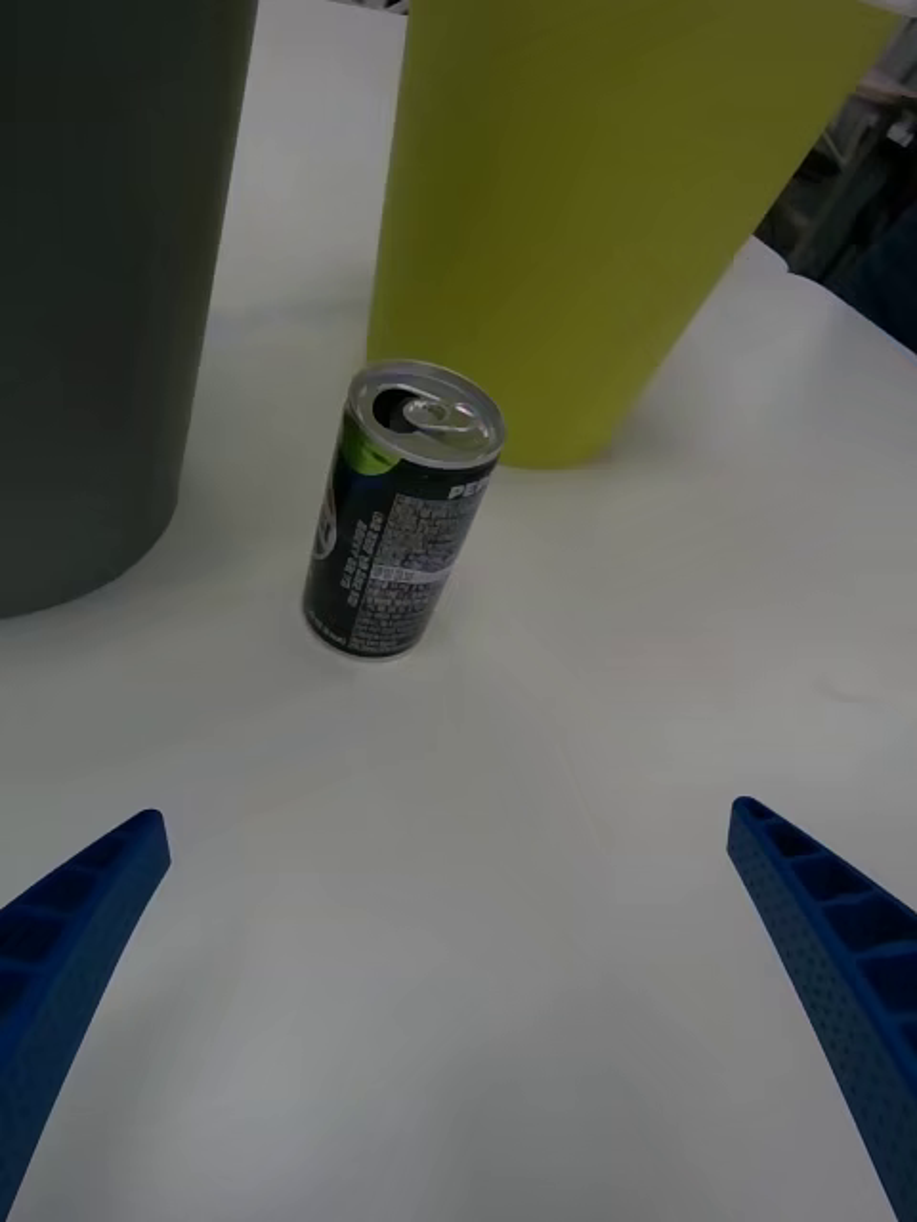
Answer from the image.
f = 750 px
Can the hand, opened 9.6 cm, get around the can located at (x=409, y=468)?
Yes.
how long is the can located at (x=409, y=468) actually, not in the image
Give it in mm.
111 mm.
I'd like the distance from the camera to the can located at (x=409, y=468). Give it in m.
0.226 m.
